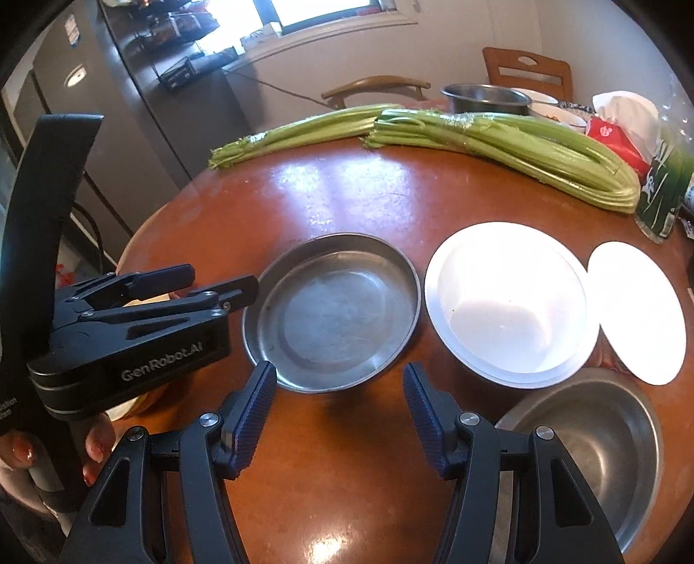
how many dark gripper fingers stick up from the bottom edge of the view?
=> two
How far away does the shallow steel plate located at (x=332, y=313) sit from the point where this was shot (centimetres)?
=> 21.1 cm
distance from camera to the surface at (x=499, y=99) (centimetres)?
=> 32.7 cm
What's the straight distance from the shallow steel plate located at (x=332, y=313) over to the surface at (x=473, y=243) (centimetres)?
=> 11.7 cm
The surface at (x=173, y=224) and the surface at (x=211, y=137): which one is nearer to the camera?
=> The surface at (x=173, y=224)
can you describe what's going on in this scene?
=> a round-edged brown wooden table holds metal dishes, white dishes and long green celery, with chairs and a window behind it. black gripper jaws reach in from the bottom, and a hand on the left holds another black gripper device.
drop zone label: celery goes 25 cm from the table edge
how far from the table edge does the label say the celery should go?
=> 25 cm
